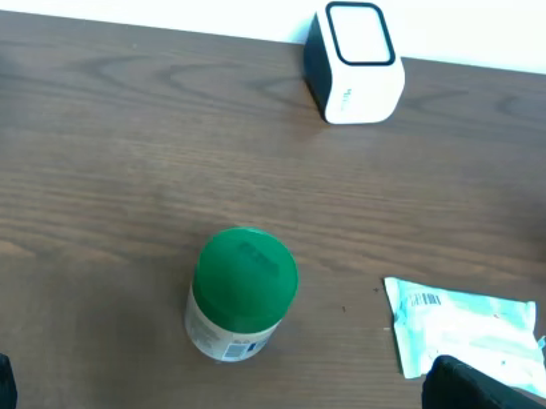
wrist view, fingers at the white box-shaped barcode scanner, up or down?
Up.
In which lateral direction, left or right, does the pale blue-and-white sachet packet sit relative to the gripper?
Right.
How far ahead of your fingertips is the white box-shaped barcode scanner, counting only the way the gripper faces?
416 millimeters.
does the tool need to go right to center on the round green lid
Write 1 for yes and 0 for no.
1
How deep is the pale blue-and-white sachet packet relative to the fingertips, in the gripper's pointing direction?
204 millimeters.
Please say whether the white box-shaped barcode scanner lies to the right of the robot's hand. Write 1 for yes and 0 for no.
1
